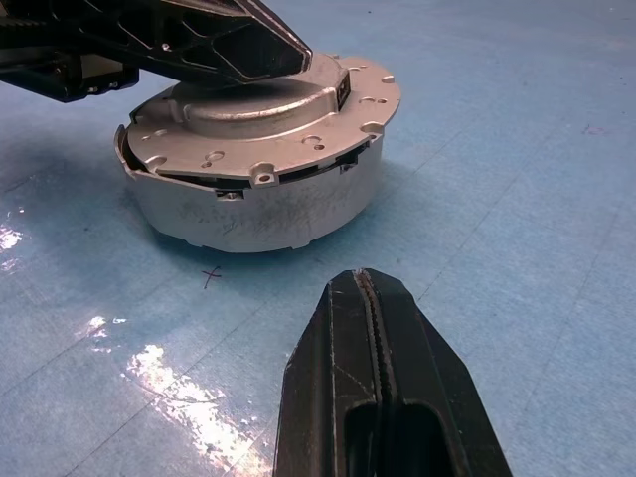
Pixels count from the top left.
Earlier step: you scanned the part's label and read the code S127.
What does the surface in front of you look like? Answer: It is a light blue, slightly shiny surface with faint lines and a few small pen marks.
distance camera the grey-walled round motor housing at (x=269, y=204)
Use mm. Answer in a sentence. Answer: The z-distance from the camera to the grey-walled round motor housing at (x=269, y=204) is 112 mm.
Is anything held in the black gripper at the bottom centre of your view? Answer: No, nothing is visible in that gripper.
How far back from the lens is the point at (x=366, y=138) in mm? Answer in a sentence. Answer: The distance between the lens and the point at (x=366, y=138) is 115 mm.
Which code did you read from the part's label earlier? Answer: S127
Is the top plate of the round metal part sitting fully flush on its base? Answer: No, there are gaps at the rim
